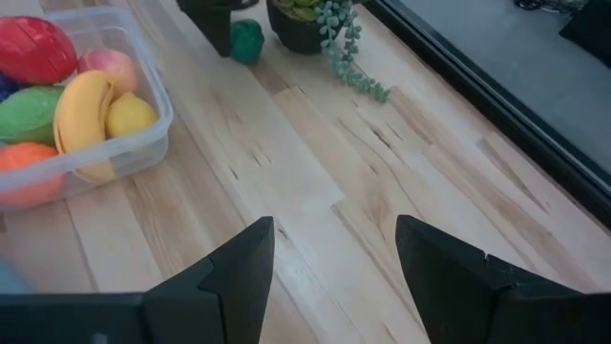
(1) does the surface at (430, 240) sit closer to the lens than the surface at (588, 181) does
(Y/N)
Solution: Y
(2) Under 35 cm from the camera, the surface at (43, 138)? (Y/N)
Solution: Y
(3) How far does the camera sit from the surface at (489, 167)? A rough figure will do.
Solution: About 35 cm
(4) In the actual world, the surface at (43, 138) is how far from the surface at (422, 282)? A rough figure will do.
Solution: About 31 cm
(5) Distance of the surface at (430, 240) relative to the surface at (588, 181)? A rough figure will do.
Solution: About 38 cm
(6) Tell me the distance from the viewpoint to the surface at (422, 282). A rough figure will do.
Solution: About 9 cm
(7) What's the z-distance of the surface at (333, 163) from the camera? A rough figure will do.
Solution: About 32 cm
